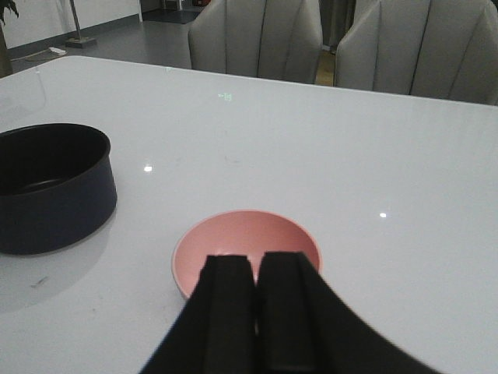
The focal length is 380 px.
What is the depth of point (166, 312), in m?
0.366
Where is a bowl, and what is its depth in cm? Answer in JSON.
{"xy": [250, 233], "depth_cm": 41.0}
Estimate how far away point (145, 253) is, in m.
0.432
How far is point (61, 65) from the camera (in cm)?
101.1
